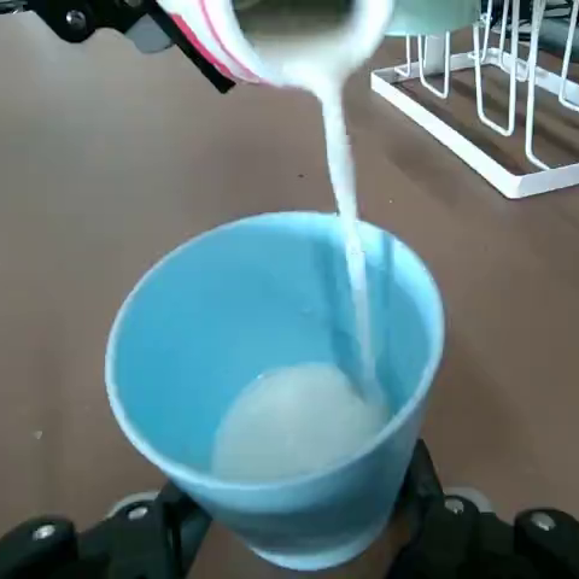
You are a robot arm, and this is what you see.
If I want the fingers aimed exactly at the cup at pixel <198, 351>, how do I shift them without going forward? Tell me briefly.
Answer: 3.1 cm to the left and 4.0 cm up.
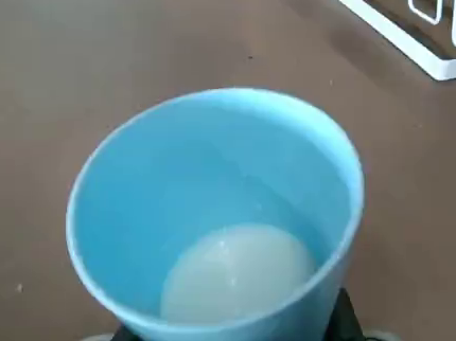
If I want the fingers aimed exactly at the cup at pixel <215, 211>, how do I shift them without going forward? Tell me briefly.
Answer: 1.2 cm to the left and 3.4 cm up.
